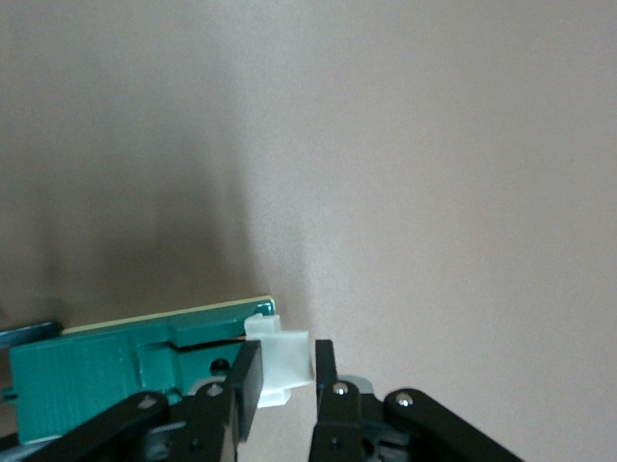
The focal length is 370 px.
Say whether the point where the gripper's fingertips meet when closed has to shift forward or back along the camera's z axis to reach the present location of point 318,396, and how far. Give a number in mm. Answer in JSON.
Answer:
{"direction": "back", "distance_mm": 38}

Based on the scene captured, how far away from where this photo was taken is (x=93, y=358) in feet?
0.550

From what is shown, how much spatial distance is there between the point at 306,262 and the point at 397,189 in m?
0.073

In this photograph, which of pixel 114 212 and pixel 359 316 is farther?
pixel 359 316

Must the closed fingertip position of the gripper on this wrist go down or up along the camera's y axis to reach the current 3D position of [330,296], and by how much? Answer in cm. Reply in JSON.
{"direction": "up", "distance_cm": 2.2}

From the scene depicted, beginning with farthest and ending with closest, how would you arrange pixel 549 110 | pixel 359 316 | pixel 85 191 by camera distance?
1. pixel 549 110
2. pixel 359 316
3. pixel 85 191

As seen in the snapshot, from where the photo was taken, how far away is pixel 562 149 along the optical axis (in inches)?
10.07

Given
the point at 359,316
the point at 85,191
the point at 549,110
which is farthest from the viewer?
the point at 549,110

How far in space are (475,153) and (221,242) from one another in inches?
6.71

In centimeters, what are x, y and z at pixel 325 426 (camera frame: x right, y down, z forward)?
(0.4, 4.9, 9.3)

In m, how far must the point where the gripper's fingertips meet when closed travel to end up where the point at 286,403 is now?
0.065

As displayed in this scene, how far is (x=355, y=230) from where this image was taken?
0.224 meters

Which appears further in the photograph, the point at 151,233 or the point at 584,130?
the point at 584,130

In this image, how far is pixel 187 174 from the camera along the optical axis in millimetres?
204

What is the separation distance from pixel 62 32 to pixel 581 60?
0.327 metres

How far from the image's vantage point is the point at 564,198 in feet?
0.839

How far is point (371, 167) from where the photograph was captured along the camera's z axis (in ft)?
0.743

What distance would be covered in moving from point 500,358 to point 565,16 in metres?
0.239

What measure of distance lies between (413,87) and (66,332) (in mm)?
238

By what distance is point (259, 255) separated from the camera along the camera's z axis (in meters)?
0.212

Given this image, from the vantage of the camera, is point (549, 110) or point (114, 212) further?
point (549, 110)

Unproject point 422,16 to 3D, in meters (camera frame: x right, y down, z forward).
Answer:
(0.071, -0.137, 0.235)

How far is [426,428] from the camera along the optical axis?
0.097m

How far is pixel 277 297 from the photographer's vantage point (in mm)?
214

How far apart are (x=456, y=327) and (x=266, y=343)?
0.445 feet

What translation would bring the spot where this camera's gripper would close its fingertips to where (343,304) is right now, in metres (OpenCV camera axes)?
(0.030, -0.017, 0.059)

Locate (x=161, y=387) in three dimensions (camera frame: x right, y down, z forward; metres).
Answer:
(-0.069, 0.072, 0.172)
